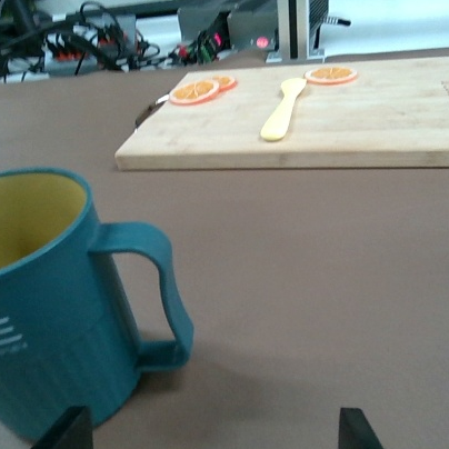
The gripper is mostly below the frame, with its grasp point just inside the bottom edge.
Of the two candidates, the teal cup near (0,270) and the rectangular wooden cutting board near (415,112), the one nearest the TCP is the teal cup.
